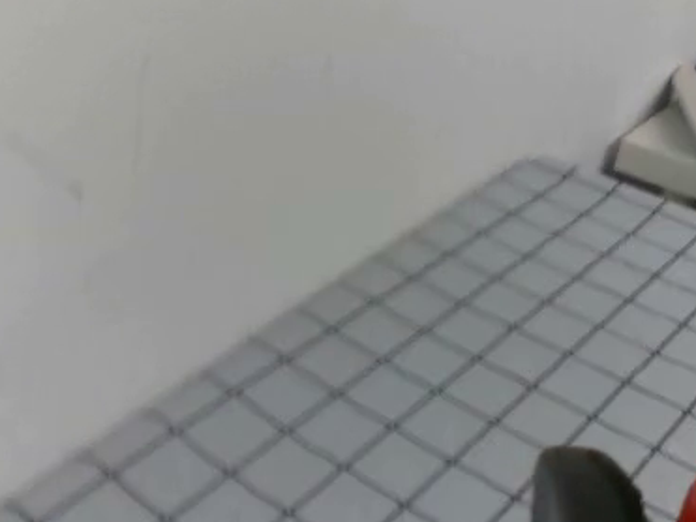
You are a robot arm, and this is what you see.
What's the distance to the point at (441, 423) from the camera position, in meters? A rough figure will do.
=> 0.63 m
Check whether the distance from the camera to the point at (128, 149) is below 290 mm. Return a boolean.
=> false
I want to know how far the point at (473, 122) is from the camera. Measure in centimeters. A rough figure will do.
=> 81 cm
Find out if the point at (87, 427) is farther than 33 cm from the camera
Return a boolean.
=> true
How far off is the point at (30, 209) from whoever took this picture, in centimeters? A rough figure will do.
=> 49 cm
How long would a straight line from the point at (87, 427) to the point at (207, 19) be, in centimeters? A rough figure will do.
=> 22 cm
